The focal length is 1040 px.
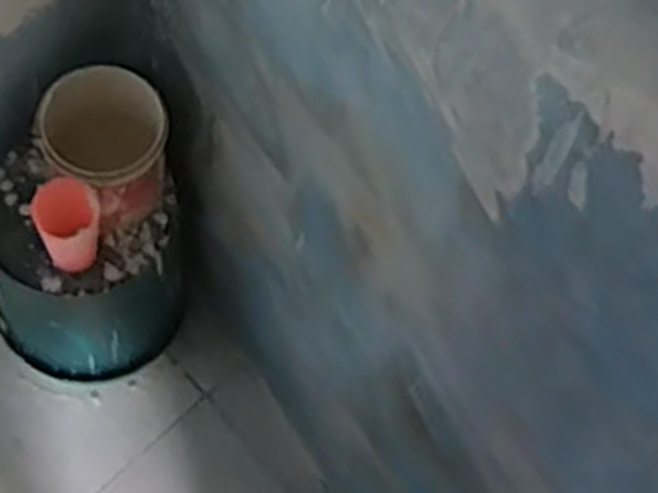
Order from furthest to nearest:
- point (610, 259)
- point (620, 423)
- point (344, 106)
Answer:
point (344, 106) > point (620, 423) > point (610, 259)

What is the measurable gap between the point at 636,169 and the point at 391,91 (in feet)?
0.863

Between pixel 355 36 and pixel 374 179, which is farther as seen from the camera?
pixel 374 179

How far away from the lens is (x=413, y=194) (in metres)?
0.930

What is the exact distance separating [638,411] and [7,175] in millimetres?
920

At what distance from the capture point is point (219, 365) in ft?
5.444

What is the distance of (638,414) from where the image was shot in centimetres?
77.9

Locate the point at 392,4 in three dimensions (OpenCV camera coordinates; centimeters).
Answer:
(4.7, -18.5, 80.4)

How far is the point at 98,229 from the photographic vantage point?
1315 mm

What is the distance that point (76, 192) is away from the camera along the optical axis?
4.015 ft

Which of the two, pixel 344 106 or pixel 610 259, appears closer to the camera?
pixel 610 259

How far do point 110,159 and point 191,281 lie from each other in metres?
0.465

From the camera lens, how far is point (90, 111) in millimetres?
1236

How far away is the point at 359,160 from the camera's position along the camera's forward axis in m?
0.996

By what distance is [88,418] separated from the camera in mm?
1634

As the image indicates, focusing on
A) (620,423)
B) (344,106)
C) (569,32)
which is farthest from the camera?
(344,106)

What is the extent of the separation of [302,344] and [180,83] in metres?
0.400

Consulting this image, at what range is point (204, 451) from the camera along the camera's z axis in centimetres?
165.0

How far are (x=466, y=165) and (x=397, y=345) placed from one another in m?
0.366

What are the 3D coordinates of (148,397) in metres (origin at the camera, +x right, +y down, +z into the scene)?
(-0.290, 0.242, 1.658)

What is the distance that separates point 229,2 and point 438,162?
358mm

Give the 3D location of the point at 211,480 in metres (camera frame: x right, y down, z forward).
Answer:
(-0.189, 0.367, 1.653)
